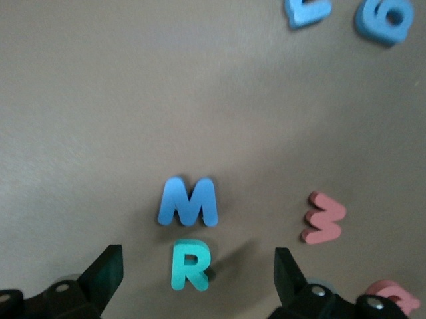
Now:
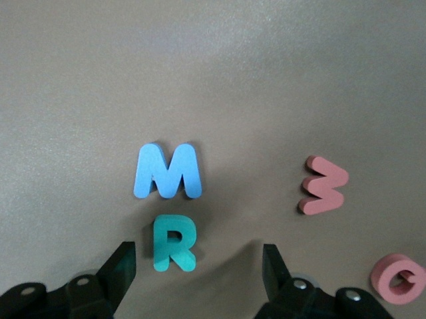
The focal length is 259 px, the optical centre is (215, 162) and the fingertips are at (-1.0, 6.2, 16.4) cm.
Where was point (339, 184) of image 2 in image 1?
[337, 218]
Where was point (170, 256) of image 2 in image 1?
[186, 276]
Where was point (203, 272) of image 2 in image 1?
[215, 292]
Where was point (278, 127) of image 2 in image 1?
[286, 165]
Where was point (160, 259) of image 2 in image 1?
[177, 279]
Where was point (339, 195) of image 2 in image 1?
[337, 228]
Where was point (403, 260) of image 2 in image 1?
[392, 286]
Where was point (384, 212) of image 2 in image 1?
[376, 243]
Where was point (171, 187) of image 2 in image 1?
[191, 216]
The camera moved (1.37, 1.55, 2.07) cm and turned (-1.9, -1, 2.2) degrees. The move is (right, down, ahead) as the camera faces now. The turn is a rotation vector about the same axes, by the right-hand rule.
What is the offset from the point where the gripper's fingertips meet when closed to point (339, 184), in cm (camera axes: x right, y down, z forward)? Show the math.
Same point in image 1: (337, 218)
Lens distortion: small
Without the rotation = (337, 218) rotated by (1.9, 1, -2.2) degrees = (344, 205)
Parallax in y = 205 − 184 = 21 px
Pixels from centre = 205 − 162 = 43 px
Depth = (focal length × move down − pixels from centre × move ahead) / parallax = (259 × 1.55 − 43 × 2.07) / 21 = (401.45 − 89.01) / 21 = 312.44 / 21 = 14.9 cm
Right of the camera = (x − centre x) × depth / focal length = (339 − 215) × 14.9 / 259 = 7.1 cm
Down from the camera = (y − centre y) × depth / focal length = (184 − 162) × 14.9 / 259 = 1.3 cm
From the fingertips = (right, down, depth) − fingertips = (7.1, 1.3, 14.9) − (-1.0, 6.2, 16.4) = (8.1, -4.9, -1.5) cm
Would the fingertips close on that exact spot? no
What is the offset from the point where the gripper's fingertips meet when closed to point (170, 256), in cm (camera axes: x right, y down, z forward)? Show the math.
Same point in image 1: (186, 276)
Lens distortion: small
Without the rotation = (186, 276) rotated by (1.9, 1, -2.2) degrees = (195, 267)
Parallax in x = 195 − 170 = 25 px
Pixels from centre = 195 − 215 = -20 px
Depth = (focal length × move right − pixels from centre × move ahead) / parallax = (259 × 1.37 − (-20) × 2.07) / 25 = (354.83 − (-41.4)) / 25 = 396.23 / 25 = 15.8 cm
Right of the camera = (x − centre x) × depth / focal length = (170 − 215) × 15.8 / 259 = -2.7 cm
Down from the camera = (y − centre y) × depth / focal length = (256 − 162) × 15.8 / 259 = 5.7 cm
From the fingertips = (right, down, depth) − fingertips = (-2.7, 5.7, 15.8) − (-1.0, 6.2, 16.4) = (-1.7, -0.5, -0.6) cm
Would the fingertips close on that exact spot? yes
